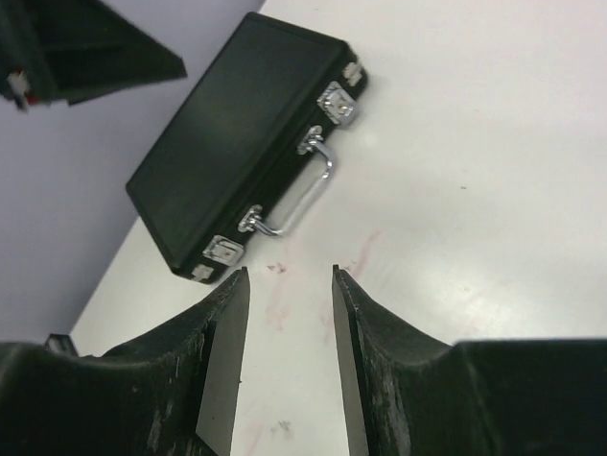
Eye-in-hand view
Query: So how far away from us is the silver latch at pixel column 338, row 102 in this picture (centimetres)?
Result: It's 38.6 cm away.
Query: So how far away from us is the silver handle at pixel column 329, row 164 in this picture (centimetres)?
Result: It's 39.3 cm away.
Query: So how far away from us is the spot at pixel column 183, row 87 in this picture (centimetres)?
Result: It's 61.7 cm away.
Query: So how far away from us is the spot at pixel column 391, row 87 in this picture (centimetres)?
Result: It's 39.5 cm away.
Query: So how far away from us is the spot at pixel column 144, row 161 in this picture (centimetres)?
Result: It's 50.7 cm away.
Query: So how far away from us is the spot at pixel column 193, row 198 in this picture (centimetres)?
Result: It's 41.7 cm away.
